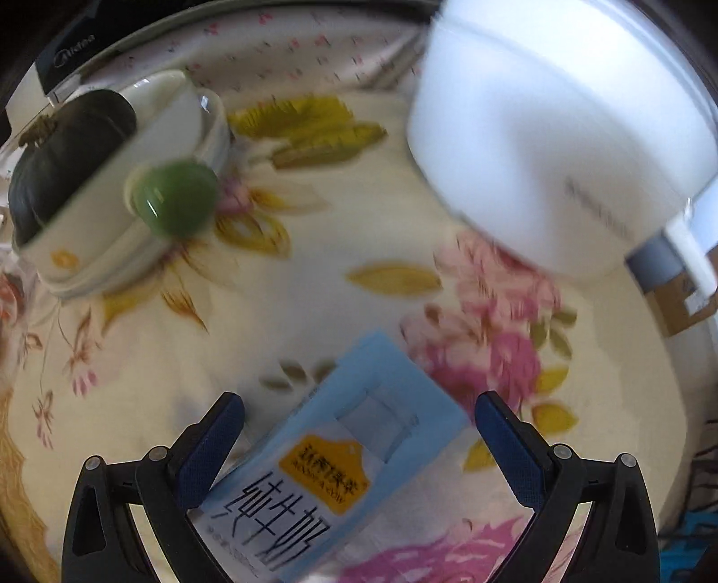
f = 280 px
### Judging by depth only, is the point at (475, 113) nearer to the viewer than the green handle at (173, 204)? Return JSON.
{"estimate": false}

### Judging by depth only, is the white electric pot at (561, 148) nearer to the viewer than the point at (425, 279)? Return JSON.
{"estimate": true}

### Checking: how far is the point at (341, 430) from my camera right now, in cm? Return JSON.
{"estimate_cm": 8.0}

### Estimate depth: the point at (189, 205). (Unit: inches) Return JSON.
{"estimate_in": 2.9}

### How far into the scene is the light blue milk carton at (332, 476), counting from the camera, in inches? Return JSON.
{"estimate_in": 2.9}

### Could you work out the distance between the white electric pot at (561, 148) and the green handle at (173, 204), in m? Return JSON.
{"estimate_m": 0.155}

